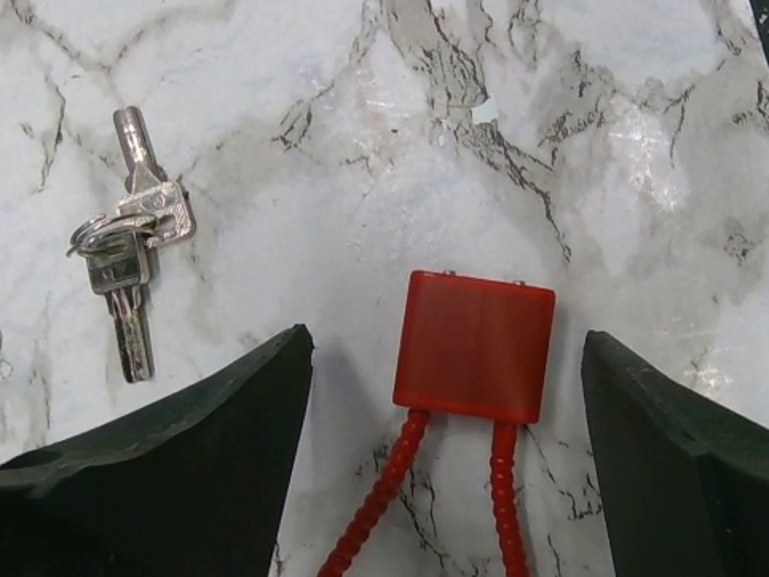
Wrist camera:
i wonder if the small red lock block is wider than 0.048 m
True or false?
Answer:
False.
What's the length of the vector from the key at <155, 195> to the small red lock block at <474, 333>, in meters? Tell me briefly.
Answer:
I get 0.096 m.
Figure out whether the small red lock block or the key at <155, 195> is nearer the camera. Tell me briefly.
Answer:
The small red lock block is nearer the lens.
